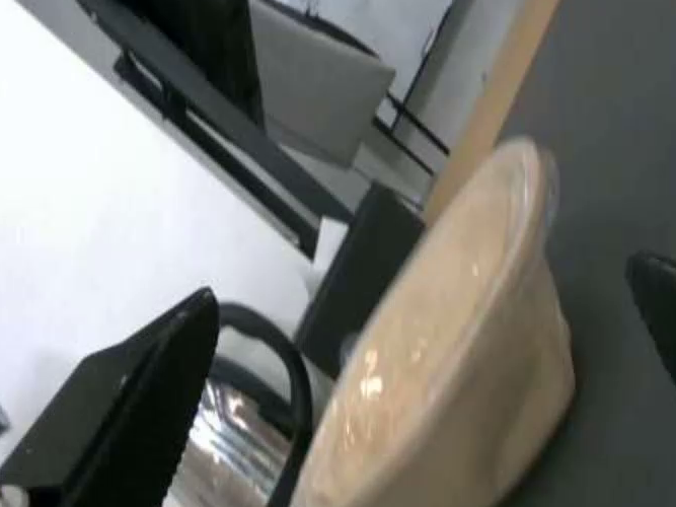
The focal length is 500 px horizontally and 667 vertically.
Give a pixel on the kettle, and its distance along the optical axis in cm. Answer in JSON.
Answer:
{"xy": [237, 448], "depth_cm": 67.2}

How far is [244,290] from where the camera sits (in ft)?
2.62

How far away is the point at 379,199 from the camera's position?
0.67 meters

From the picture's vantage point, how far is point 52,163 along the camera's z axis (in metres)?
0.76

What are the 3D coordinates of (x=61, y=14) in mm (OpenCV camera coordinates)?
(-1443, -942, 2681)

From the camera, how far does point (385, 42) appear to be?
3.01m

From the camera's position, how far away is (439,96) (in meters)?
3.10

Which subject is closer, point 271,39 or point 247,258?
point 247,258

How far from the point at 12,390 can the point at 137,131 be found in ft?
1.11

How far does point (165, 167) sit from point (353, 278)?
0.33 metres

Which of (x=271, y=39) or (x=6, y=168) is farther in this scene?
(x=271, y=39)

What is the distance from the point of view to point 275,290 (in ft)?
2.64

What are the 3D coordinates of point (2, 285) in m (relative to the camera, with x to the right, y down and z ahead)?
(-0.488, 0.035, 0.760)

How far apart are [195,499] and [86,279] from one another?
0.998 feet

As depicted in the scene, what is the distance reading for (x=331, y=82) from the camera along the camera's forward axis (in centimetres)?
203.9

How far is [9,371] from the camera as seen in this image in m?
0.77

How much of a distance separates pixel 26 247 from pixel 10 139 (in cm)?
12.1

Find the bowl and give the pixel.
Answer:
(460, 357)
